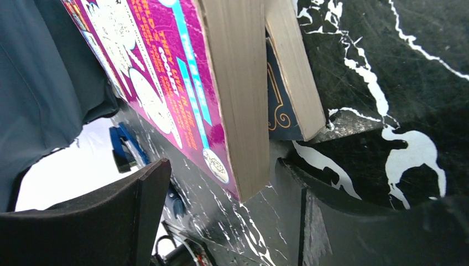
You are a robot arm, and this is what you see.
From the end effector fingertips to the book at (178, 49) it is 7.7 centimeters.
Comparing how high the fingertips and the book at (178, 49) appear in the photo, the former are lower.
